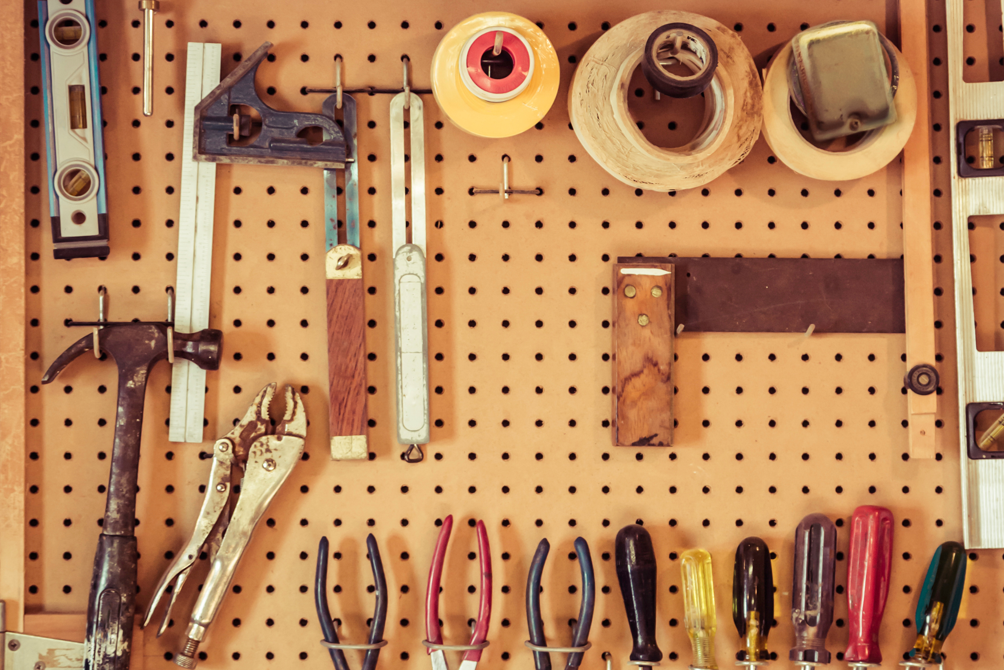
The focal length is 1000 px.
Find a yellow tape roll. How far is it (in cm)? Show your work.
Pixel: (622, 129)
Endpoints: (568, 97), (759, 117)
Apparent size = sqrt((759 - 568)**2 + (117 - 97)**2) = 192 px
Actual size ~ 14.4 cm
Distance = focal length * actual size / apparent size = 1000 * 14.4 / 192 = 75.0 cm
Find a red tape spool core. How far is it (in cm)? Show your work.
Pixel: (508, 48)
Endpoints: (467, 59), (529, 66)
Apparent size = sqrt((529 - 467)**2 + (66 - 59)**2) = 62 px
Actual size ~ 4.6 cm
Distance = focal length * actual size / apparent size = 1000 * 4.6 / 62 = 74.2 cm
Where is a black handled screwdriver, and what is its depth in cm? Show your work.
Pixel: (639, 590)
Endpoints: (630, 525), (648, 664)
Apparent size = sqrt((648 - 630)**2 + (664 - 525)**2) = 140 px
Actual size ~ 10.6 cm
Distance = focal length * actual size / apparent size = 1000 * 10.6 / 140 = 75.7 cm
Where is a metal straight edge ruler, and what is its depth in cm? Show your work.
Pixel: (193, 250)
Endpoints: (187, 439), (199, 42)
Apparent size = sqrt((199 - 187)**2 + (439 - 42)**2) = 397 px
Actual size ~ 30.8 cm
Distance = focal length * actual size / apparent size = 1000 * 30.8 / 397 = 77.6 cm
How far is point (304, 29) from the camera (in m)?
0.786
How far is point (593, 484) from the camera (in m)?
0.794
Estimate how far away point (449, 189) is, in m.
0.791
